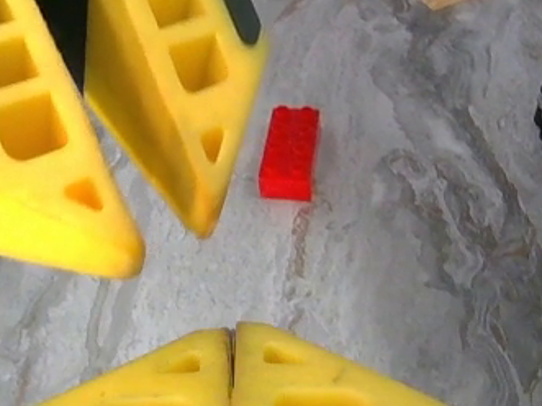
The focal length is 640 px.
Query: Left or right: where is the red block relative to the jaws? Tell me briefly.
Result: Right, as far as I can tell.
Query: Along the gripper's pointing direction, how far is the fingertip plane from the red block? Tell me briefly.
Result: 26.4 cm in the pointing direction.
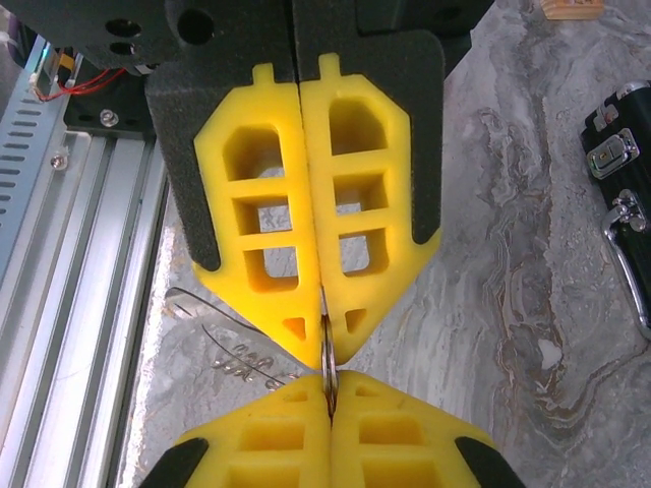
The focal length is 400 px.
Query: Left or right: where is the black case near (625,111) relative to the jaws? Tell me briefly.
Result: Right, as far as I can tell.
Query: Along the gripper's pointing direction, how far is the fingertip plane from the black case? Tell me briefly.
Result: 26.1 cm in the pointing direction.
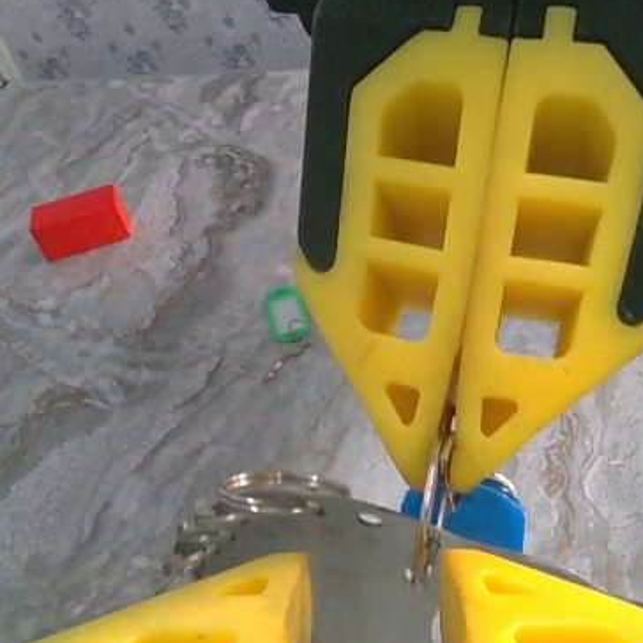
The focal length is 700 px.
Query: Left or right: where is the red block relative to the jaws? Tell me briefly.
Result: Left, as far as I can tell.
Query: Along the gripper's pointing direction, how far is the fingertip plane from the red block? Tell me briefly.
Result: 38.5 cm in the pointing direction.
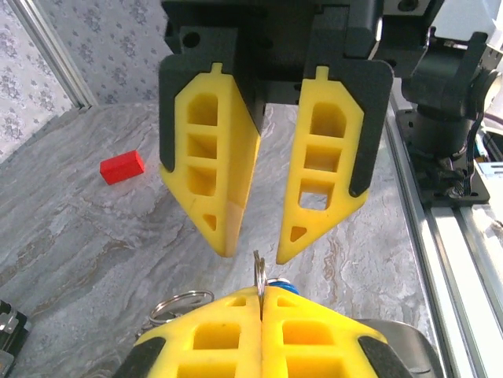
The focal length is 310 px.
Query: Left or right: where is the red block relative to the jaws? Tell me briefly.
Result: Left, as far as I can tell.
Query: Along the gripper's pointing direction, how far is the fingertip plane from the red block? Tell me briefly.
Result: 38.0 cm in the pointing direction.
